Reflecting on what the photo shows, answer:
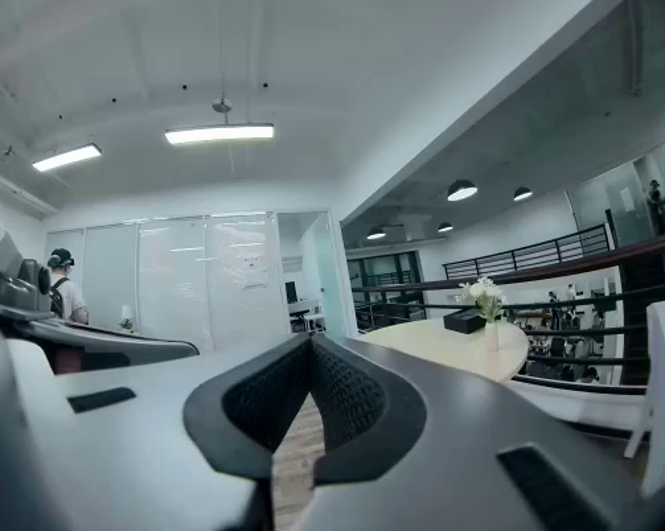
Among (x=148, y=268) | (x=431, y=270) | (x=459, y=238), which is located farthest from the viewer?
(x=431, y=270)

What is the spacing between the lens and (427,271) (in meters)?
7.404

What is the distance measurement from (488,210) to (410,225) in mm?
2513

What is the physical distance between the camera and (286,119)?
2434mm

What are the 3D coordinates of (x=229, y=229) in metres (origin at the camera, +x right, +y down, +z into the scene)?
(-1.520, -0.516, 2.682)

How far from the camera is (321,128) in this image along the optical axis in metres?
2.744

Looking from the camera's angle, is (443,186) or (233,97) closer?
(233,97)

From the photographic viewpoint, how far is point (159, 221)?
2321 millimetres

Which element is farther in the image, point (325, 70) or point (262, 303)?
point (262, 303)

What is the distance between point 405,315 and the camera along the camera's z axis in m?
7.287

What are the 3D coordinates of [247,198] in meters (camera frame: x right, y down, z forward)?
(-1.307, -1.020, 2.805)

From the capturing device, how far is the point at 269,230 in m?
2.886

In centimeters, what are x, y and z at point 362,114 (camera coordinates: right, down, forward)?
(43.2, -194.5, 215.7)

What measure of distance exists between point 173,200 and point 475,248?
8.368m

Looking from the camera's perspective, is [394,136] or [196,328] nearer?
[394,136]

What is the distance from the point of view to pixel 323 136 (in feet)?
9.622

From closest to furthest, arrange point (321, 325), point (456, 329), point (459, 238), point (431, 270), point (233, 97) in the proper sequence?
point (456, 329) < point (233, 97) < point (321, 325) < point (459, 238) < point (431, 270)

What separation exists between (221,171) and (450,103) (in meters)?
3.130

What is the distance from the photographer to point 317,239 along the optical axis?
386.5cm

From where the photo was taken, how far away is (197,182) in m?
2.543

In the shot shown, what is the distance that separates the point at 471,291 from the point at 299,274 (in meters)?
5.219

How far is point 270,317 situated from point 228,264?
0.977 meters

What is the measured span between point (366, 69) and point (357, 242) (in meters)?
4.550
